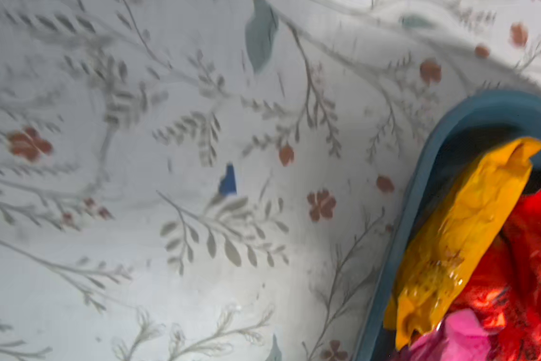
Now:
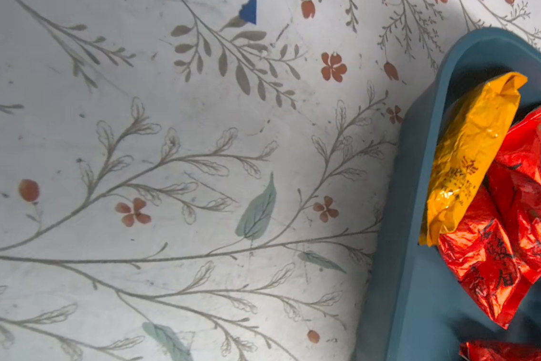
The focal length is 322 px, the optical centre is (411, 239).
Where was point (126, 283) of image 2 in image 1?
out of view
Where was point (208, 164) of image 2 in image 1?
[213, 347]
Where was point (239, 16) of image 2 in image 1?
[220, 192]
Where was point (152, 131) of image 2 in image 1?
[158, 333]
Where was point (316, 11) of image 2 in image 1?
[295, 154]
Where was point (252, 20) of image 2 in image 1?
[232, 190]
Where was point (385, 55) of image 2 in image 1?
[376, 169]
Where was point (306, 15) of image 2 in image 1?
[285, 161]
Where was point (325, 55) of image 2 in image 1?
[311, 195]
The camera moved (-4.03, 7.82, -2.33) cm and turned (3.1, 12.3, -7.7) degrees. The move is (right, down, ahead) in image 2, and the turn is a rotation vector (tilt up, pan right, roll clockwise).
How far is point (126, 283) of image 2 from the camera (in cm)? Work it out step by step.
In image 1: out of view, so can't triangulate
Depth by eye ~ 14.3 cm
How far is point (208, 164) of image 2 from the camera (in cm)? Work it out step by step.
In image 1: (213, 347)
Lens distortion: small, but non-square pixels can throw off triangulation
Depth by eye ~ 16.0 cm
